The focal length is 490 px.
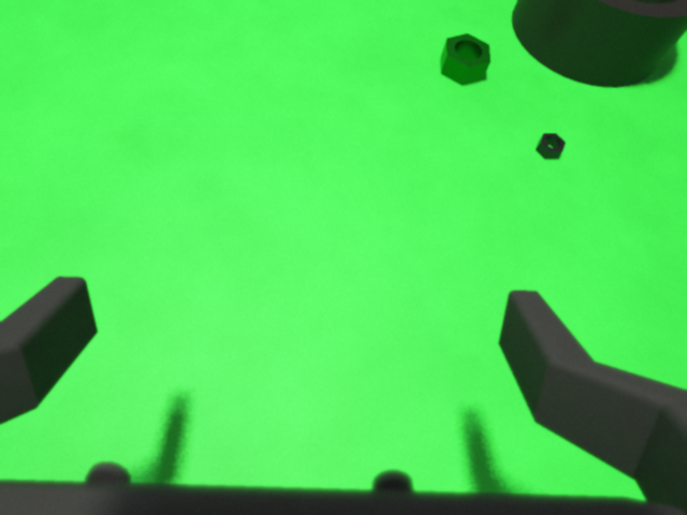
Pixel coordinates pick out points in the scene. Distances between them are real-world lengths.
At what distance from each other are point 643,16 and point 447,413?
231 mm

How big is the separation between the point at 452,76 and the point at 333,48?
7.2cm

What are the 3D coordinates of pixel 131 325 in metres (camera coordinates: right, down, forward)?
(-0.087, 0.028, 0.201)

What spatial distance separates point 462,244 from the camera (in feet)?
0.775

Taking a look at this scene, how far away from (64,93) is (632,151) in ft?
1.016

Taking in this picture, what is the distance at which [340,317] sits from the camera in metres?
0.212

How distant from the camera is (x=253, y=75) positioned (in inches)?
10.83

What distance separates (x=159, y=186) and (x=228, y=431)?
0.392ft

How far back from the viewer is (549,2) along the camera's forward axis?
28.2 cm

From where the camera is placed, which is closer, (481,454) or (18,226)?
(481,454)

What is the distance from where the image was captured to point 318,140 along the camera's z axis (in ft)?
0.845

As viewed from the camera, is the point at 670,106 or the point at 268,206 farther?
the point at 670,106

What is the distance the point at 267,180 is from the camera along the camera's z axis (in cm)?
24.2

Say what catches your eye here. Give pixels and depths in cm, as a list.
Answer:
- nut (552, 142): 27.0 cm

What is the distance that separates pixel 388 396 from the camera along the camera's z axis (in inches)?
7.79

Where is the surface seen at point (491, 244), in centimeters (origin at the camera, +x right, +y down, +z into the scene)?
(7.2, -0.7, 23.8)

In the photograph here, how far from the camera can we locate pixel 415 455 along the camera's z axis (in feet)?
0.618

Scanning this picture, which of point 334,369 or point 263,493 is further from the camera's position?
point 334,369
